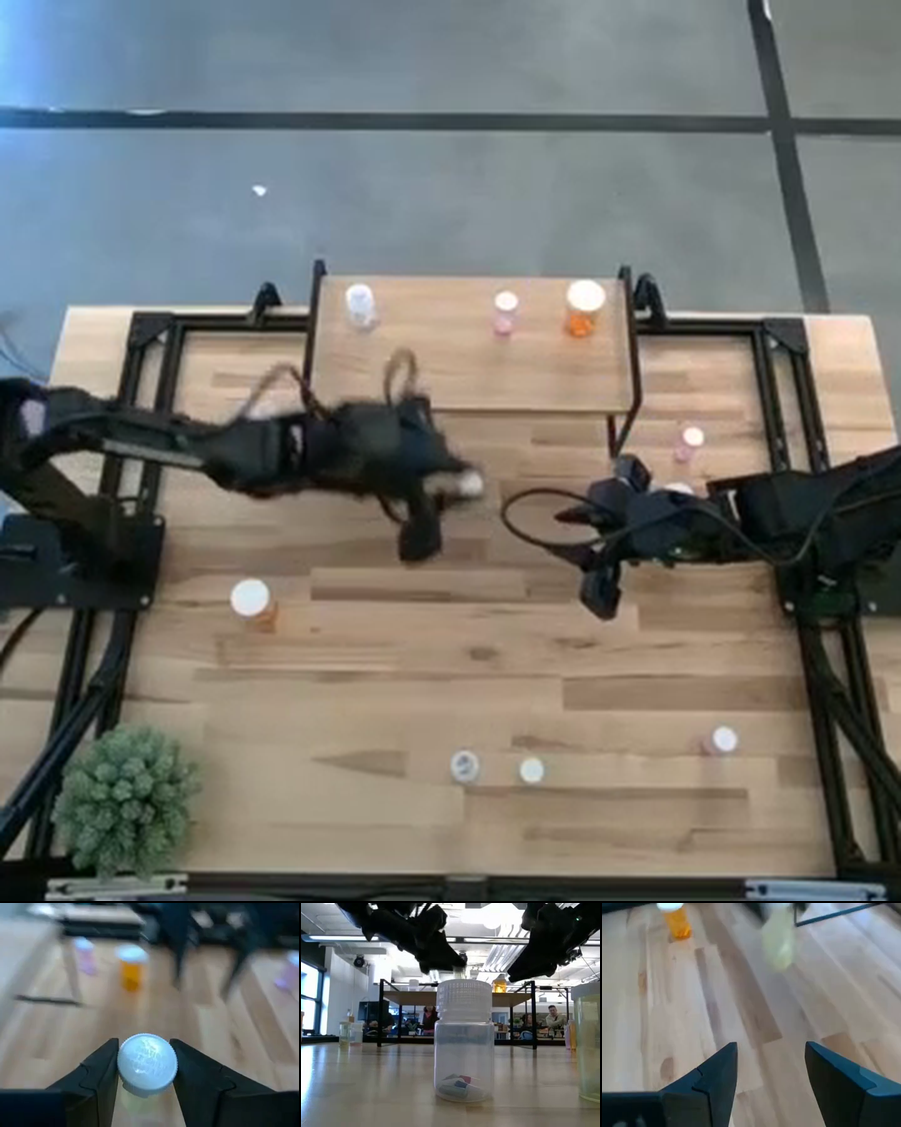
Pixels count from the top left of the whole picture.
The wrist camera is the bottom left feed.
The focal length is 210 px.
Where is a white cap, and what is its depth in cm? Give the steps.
Location: (147, 1049)
Opposite edges: (138, 1034), (156, 1093)
Span in the image = sqrt((156 - 138)**2 + (1093 - 1034)**2) = 62 px
Actual span ~ 2.6 cm
Distance = focal length * actual span / span in the image = 210 * 2.6 / 62 = 8.8 cm
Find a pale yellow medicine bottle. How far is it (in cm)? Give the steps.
Location: (146, 1064)
Opposite edges: (122, 1081), (174, 1076)
Span in the image = sqrt((174 - 122)**2 + (1081 - 1076)**2) = 52 px
Actual span ~ 2.2 cm
Distance = focal length * actual span / span in the image = 210 * 2.2 / 52 = 8.9 cm
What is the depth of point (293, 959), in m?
0.362
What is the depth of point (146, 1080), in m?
0.083
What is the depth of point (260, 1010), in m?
0.361
